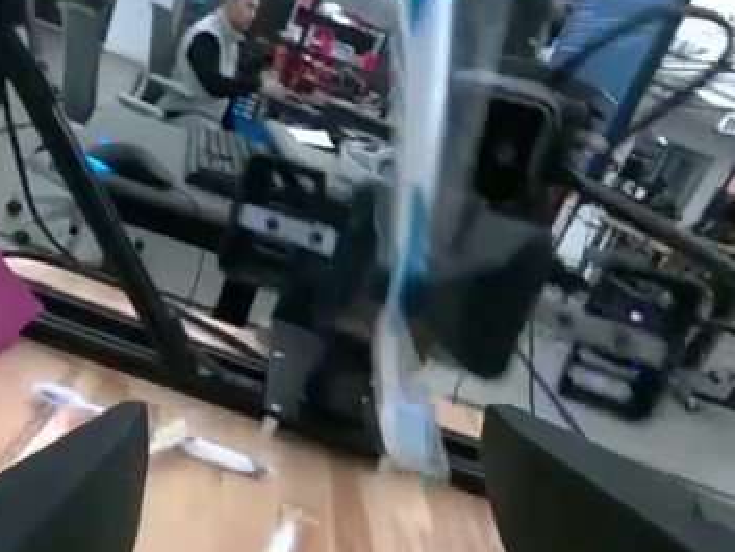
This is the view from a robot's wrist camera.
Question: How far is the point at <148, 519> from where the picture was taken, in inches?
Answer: around 15.9 in

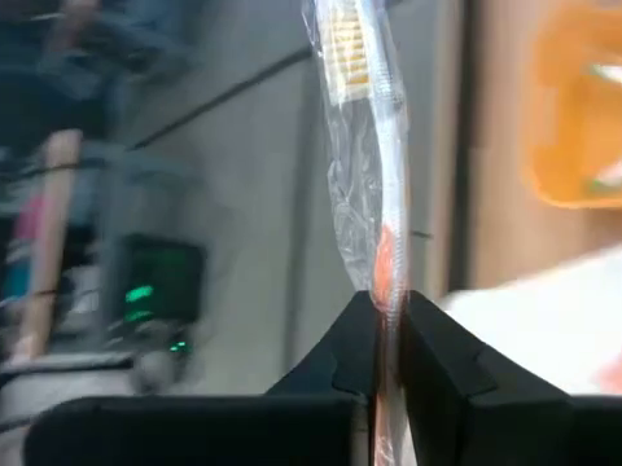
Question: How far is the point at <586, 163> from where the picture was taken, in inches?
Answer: around 11.6 in

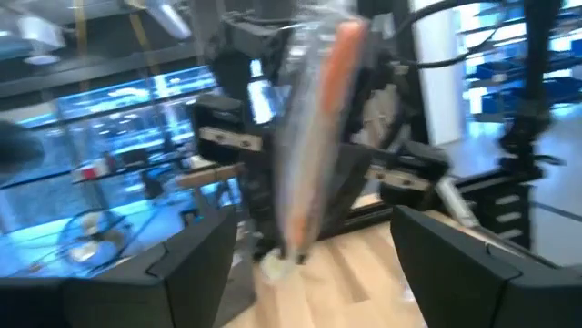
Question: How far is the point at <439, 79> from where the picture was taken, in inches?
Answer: around 161.8 in

